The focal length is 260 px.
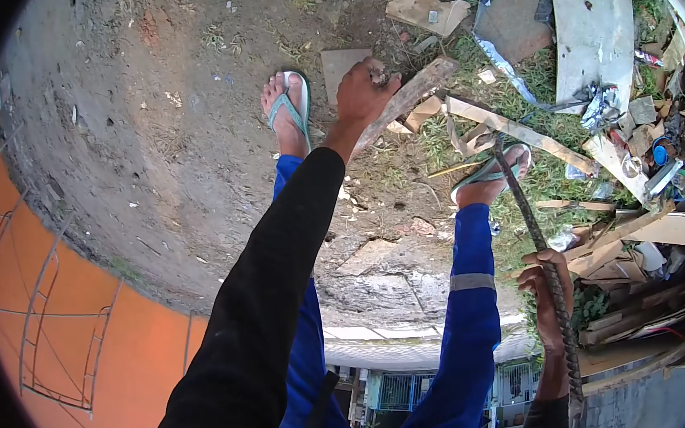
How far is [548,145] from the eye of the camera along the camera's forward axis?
1.505 feet

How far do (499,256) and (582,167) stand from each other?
1.988 ft

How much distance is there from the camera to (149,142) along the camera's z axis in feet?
2.57

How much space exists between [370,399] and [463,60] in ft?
34.39

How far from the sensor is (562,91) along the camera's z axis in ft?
1.08

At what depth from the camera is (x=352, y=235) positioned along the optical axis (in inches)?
41.12

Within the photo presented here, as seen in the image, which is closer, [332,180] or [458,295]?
[332,180]

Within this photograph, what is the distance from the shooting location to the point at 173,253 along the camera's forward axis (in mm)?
1565

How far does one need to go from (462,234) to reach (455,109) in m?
0.30

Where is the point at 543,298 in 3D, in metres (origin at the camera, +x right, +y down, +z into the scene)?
(0.282, 0.124, 0.265)

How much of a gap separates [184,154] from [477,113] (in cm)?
95.7

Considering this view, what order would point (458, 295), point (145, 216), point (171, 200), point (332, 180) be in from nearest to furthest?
point (332, 180)
point (458, 295)
point (171, 200)
point (145, 216)

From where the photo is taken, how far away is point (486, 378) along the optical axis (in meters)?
0.32

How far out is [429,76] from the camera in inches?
16.06

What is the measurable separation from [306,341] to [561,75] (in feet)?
2.37

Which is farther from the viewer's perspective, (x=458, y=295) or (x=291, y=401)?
(x=458, y=295)

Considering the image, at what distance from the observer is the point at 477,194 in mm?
598

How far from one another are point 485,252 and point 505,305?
173.1 cm

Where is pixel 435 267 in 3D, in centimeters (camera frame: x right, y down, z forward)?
(46.8, 27.8, 122.0)

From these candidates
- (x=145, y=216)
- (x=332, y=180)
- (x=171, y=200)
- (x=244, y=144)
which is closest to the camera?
(x=332, y=180)

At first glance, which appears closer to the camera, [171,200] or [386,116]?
[386,116]

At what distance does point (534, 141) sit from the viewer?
18.50 inches

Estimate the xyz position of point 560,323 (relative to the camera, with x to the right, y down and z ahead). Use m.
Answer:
(0.293, 0.154, 0.227)
